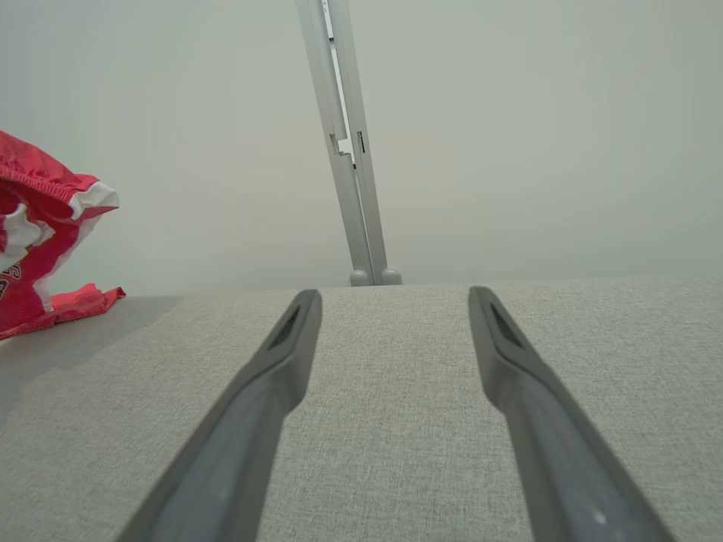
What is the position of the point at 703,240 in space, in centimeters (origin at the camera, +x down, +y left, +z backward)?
(-4.9, -54.5, -55.0)

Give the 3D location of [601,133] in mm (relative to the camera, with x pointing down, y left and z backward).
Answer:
(-205, -357, -527)

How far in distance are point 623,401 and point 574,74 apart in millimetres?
483

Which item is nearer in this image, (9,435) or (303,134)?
(9,435)

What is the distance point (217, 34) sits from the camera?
2.017ft

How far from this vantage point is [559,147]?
1.810 ft

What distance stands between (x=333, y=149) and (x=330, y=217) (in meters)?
0.13

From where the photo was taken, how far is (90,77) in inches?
27.90

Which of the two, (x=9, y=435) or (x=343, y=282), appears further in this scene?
(x=343, y=282)

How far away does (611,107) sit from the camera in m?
0.51

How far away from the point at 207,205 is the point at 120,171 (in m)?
0.20

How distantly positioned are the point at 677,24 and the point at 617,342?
18.81 inches

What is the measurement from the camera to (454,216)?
646mm

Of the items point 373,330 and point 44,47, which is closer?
point 373,330

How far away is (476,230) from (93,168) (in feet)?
2.63

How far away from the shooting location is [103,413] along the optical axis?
294mm

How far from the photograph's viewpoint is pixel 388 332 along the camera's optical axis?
0.32 metres

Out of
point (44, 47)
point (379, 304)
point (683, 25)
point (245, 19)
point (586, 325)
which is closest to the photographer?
point (586, 325)

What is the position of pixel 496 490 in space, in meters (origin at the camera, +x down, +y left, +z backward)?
(0.113, -0.069, -0.185)

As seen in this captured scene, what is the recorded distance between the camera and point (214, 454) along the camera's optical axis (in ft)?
0.21

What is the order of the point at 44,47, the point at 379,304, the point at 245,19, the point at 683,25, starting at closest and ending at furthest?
the point at 379,304
the point at 683,25
the point at 245,19
the point at 44,47

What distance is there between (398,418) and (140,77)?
0.76 meters

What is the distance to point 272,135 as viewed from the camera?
669mm
